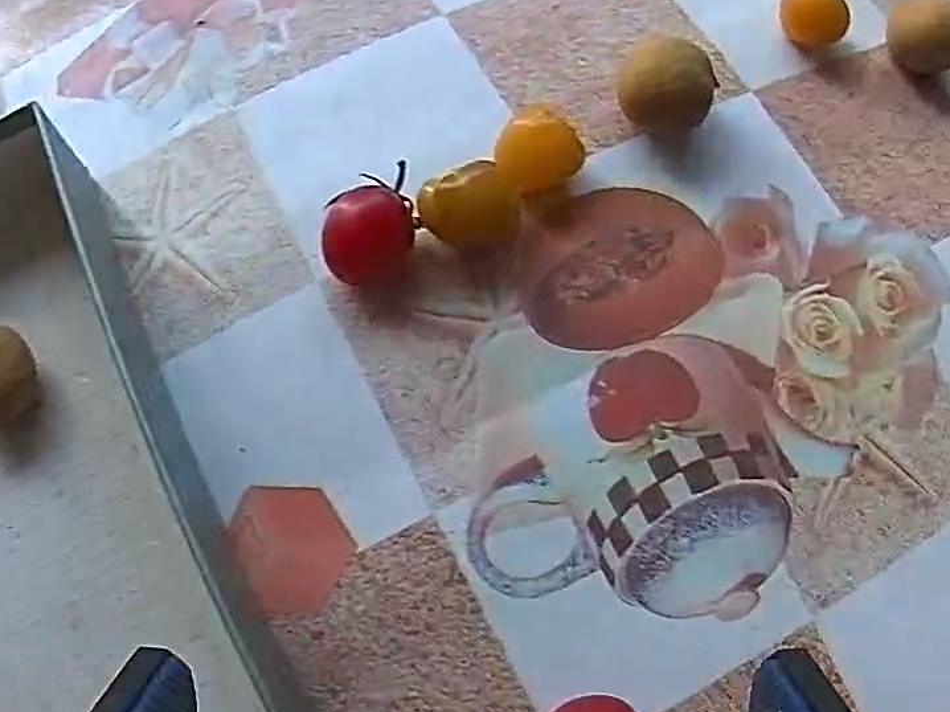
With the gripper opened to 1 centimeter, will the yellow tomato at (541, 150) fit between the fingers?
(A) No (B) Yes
A
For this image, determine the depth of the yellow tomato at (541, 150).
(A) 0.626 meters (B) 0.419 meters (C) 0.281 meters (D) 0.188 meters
D
